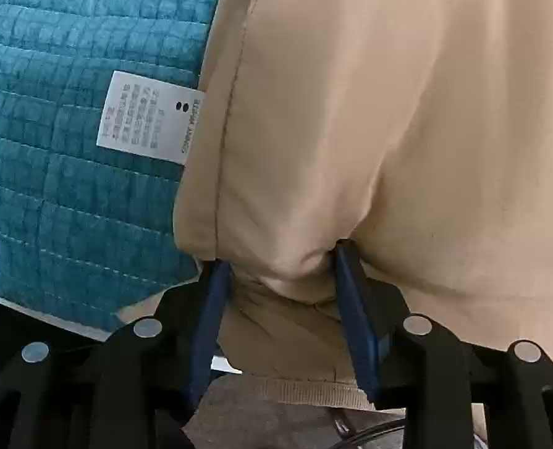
How far does the surface at column 179, row 130 sit from the surface at column 21, row 291? Measure in millimetres. Tell me briefly.
Answer: Straight line: 95 mm.
Which is nearer to us in this shot, the surface at column 196, row 323 or the surface at column 179, row 130? Answer in a sentence.
Answer: Pretty sure it's the surface at column 196, row 323.
Say the depth of the surface at column 148, row 333. Measure in millimetres. Answer in a sentence.
Answer: The depth is 77 mm.
